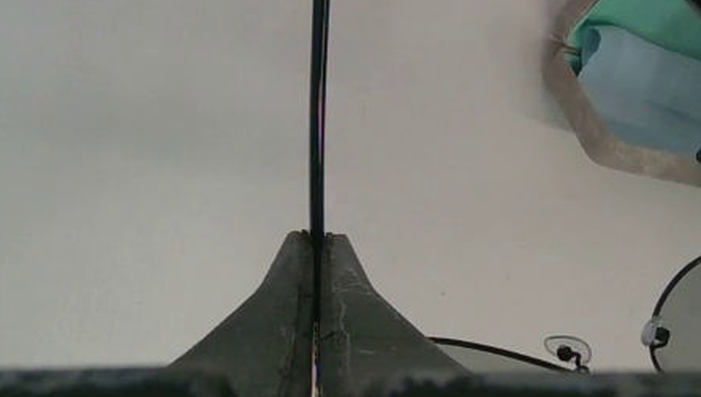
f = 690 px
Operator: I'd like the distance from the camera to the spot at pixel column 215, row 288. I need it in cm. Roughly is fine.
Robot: about 26cm
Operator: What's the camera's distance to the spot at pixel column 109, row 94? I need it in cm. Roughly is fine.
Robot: about 25cm
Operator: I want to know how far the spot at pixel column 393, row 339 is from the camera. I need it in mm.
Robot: about 89mm
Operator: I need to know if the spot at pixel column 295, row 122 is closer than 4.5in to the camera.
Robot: no
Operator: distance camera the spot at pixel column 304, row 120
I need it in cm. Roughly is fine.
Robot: about 28cm
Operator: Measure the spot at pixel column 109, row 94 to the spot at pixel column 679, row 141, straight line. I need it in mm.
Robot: about 286mm
